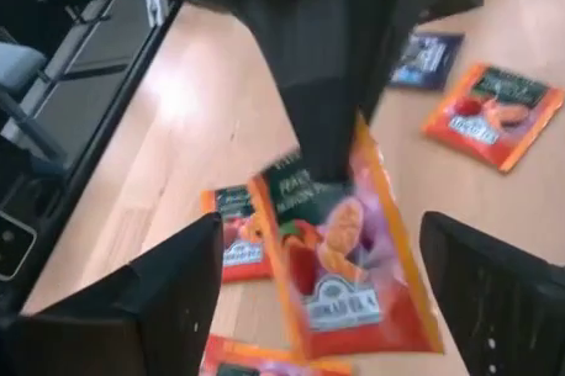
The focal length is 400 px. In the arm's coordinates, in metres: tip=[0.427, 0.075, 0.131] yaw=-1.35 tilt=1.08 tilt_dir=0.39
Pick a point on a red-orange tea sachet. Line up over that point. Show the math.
Red-orange tea sachet: pixel (348, 254)
Going straight down, the gripper lands at: (339, 284)
Error right in the image: about 0.005 m
Error up in the image: about 0.007 m
Image right, in the arm's axes = (cos(yaw), sin(yaw)) = (cos(-1.35), sin(-1.35)) = (0.219, -0.976)
Image up, in the arm's axes = (-sin(yaw), cos(yaw)) = (0.976, 0.219)
Move = error right * image right + error up * image up = 0.005 * (0.219, -0.976) + 0.007 * (0.976, 0.219) = (0.008, -0.003) m
Goal = tip + move = (0.427, 0.075) + (0.008, -0.003) = (0.435, 0.072) m
Length of the move = sqrt(0.008^2 + (-0.003)^2) = 0.009 m
Lined up before moving (within 0.02 m)? 0.009 < 0.02, so yes
